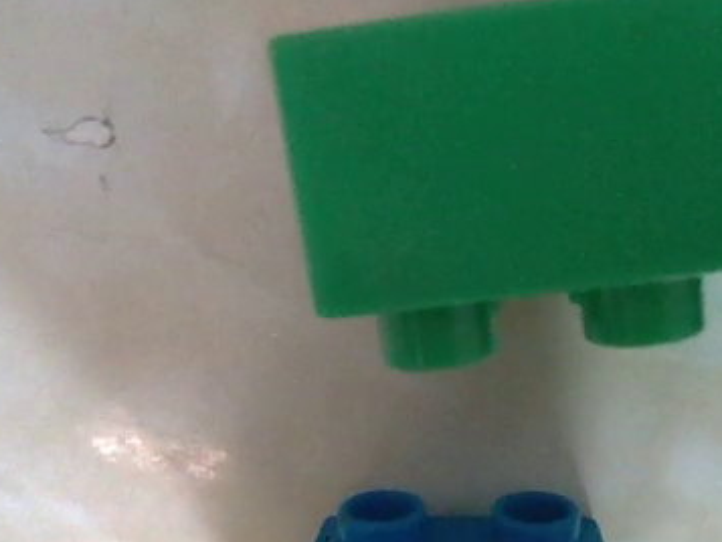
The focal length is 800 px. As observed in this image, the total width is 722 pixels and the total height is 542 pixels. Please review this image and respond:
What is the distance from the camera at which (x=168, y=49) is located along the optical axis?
0.286 feet

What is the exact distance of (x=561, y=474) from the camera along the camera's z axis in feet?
0.283

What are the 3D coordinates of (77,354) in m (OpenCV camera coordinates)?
(-0.032, 0.010, 0.094)

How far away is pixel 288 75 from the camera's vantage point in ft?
0.178

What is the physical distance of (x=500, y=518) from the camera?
0.080 m

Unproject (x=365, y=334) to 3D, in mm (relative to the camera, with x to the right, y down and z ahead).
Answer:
(1, 7, 88)

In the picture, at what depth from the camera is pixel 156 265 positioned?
91mm

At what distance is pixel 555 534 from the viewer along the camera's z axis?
0.252 ft

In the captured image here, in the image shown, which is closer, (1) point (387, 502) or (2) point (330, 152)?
(2) point (330, 152)

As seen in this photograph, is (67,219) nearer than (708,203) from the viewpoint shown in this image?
No

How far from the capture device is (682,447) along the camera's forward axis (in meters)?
0.083

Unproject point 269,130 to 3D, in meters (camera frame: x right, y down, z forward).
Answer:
(-0.009, -0.014, 0.087)

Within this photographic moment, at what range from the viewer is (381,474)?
0.295ft

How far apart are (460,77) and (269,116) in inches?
1.49

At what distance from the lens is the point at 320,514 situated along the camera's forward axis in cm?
9.2

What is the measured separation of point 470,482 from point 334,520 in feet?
0.053

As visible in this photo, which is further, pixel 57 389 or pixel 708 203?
pixel 57 389

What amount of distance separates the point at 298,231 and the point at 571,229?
0.134ft

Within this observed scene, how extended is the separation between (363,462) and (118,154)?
43mm
